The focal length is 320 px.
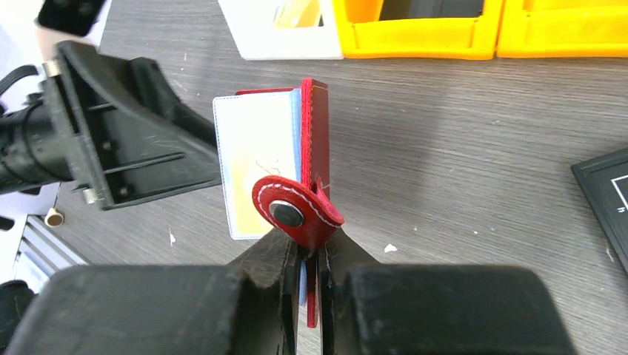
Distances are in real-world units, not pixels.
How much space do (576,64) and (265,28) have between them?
282 millimetres

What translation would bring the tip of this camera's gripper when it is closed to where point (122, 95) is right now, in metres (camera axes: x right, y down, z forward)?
(-0.114, -0.067, 0.042)

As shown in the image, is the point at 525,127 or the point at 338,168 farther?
the point at 338,168

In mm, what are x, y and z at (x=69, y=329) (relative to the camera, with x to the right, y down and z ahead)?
(-24, 15, 30)

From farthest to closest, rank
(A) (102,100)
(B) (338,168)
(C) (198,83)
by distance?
(C) (198,83) → (B) (338,168) → (A) (102,100)

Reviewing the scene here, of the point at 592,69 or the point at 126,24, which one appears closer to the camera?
the point at 592,69

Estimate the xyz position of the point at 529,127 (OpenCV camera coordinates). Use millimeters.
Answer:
(156, -37, 233)

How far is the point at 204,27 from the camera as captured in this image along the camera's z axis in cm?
42.3

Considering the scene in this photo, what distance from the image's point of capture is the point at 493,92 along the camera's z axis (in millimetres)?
247

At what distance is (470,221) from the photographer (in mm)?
244

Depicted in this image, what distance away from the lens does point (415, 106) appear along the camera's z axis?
10.85 inches

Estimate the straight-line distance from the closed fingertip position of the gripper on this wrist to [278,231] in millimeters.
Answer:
43

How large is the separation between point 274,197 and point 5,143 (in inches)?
9.08

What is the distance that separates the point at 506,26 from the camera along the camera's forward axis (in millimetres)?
205

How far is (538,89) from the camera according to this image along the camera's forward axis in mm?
233

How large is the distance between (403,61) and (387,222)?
5.65 inches

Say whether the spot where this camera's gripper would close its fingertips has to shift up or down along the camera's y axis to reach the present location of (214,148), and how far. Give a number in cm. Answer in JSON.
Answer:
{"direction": "up", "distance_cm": 3.6}

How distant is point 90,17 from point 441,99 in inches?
10.65

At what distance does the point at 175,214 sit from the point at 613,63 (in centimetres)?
44.2

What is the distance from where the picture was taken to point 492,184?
240 mm

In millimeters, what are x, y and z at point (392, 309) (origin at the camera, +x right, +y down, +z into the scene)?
(8, 13, 32)

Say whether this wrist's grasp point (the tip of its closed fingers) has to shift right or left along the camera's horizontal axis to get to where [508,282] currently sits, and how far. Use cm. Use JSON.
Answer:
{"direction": "right", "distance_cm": 2.4}

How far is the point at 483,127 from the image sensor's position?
247 millimetres

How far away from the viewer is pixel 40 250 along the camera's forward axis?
0.57m

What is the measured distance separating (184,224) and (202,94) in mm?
167

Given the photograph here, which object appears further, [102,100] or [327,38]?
[327,38]

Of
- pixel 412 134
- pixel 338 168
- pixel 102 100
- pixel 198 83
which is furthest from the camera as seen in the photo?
pixel 198 83
